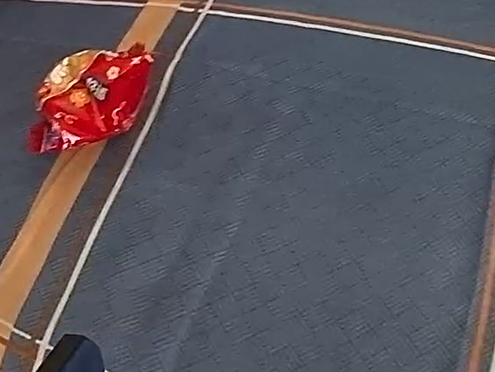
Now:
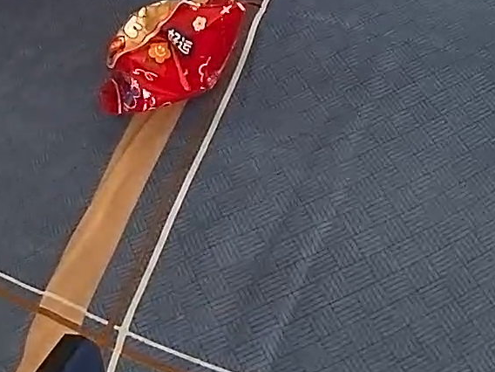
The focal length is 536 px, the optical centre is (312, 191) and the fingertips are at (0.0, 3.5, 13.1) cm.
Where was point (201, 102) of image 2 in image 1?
[119, 142]
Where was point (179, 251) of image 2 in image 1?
[93, 275]
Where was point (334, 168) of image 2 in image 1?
[231, 203]
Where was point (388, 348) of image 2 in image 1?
[272, 364]
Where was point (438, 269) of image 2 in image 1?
[321, 294]
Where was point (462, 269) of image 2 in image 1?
[343, 294]
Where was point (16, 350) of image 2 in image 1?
out of view
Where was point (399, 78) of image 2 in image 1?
[295, 120]
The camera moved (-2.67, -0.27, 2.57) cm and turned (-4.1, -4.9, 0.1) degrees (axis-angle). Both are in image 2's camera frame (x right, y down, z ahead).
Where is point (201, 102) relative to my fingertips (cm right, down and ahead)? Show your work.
In image 1: (119, 142)
Lens distortion: too large to triangulate
Depth ≈ 25.7 cm
Right of the camera ≈ -5.5 cm
Down from the camera ≈ -4.4 cm
Offset = (right, down, depth) - fingertips = (-5.5, -4.4, 25.7) - (0.0, 3.5, 13.1) = (-5.5, -7.9, 12.6) cm
Between the fingers? no
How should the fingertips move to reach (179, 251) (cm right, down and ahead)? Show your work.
In image 1: (93, 275)
Lens distortion: too large to triangulate
Depth ≈ 22.4 cm
Right of the camera = (x - centre x) * depth / focal length = (179 - 312) * 22.4 / 536 = -5.6 cm
Down from the camera = (y - centre y) * depth / focal length = (251 - 191) * 22.4 / 536 = 2.5 cm
Offset = (right, down, depth) - fingertips = (-5.6, 2.5, 22.4) - (0.0, 3.5, 13.1) = (-5.6, -1.0, 9.3) cm
Between the fingers? no
